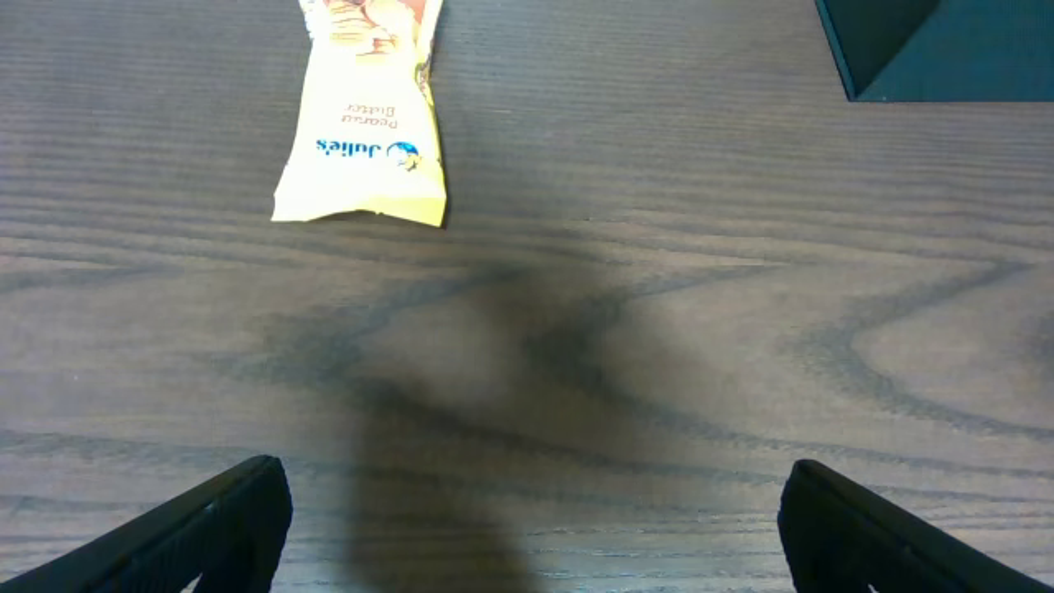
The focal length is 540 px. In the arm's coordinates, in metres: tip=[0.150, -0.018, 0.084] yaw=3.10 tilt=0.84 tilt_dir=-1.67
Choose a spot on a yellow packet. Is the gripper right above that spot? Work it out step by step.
Yellow packet: at (364, 165)
Spot straight below the gripper: (507, 498)
Gap right in the picture ≈ -0.059 m
Gap up in the picture ≈ 0.120 m
Picture right, in the arm's axes = (cos(yaw), sin(yaw)) = (cos(3.10), sin(3.10)) = (-0.999, 0.042)
Picture up, in the arm's axes = (-sin(yaw), cos(yaw)) = (-0.042, -0.999)
Move = gap right × picture right + gap up × picture up = -0.059 × (-0.999, 0.042) + 0.120 × (-0.042, -0.999) = (0.054, -0.122) m
New position = tip + move = (0.150, -0.018) + (0.054, -0.122) = (0.204, -0.140) m
Distance to move = √(0.054² + (-0.122)²) = 0.133 m
Lined up (within 0.02 m)? 0.133 ≥ 0.02, so no
